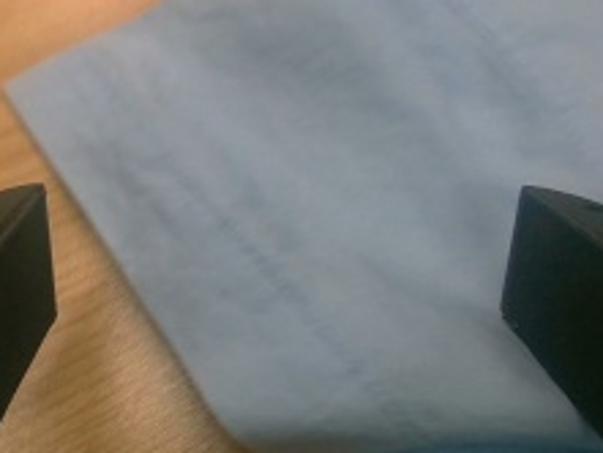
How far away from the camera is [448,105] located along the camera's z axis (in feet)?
0.462

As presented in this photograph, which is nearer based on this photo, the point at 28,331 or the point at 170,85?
the point at 28,331

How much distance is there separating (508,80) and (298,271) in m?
0.071

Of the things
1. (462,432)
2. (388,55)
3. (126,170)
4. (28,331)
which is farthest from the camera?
(388,55)

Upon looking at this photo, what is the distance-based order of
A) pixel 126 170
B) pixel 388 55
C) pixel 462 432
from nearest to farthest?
pixel 462 432
pixel 126 170
pixel 388 55

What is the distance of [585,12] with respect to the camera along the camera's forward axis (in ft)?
0.518

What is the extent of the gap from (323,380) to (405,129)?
0.197 ft

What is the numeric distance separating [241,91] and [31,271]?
0.234ft

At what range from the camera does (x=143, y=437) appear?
0.339 feet

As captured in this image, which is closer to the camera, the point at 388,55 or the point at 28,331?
the point at 28,331

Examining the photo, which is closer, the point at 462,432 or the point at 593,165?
the point at 462,432

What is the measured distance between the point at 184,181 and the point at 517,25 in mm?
94

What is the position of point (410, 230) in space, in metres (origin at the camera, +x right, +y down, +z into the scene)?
(0.022, 0.001, 0.126)

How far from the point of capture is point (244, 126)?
134 mm

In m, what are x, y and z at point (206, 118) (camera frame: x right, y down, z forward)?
(-0.022, -0.025, 0.133)

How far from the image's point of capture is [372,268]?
0.121 meters

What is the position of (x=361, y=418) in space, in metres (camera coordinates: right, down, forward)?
(0.010, 0.033, 0.107)

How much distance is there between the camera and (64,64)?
137 millimetres

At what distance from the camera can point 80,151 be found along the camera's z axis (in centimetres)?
12.7

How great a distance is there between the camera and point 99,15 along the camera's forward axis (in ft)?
0.475

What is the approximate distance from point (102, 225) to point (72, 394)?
0.034m

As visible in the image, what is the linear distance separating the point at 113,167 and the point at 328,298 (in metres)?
0.054

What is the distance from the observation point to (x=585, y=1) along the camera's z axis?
160 millimetres
